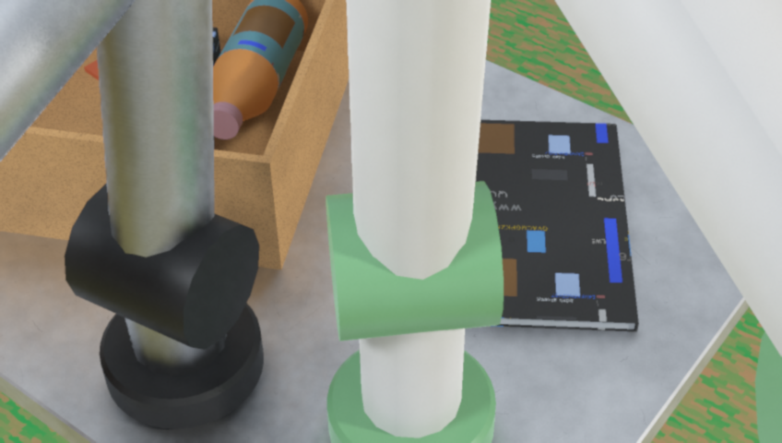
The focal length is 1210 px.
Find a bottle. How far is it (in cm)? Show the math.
Position in the image: (255, 62)
Edge pixels: (222, 51), (281, 80)
Size in pixels = √((281 − 222)² + (80 − 51)²) = 66 px
Real size ≈ 5.9 cm
Distance from the camera = focal length × real size ÷ size in pixels = 1210 × 5.9 ÷ 66 = 108.2 cm
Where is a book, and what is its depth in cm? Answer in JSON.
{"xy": [560, 223], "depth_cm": 103.0}
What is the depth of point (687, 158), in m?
0.419
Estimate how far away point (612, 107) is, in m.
2.532
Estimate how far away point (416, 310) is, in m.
0.736
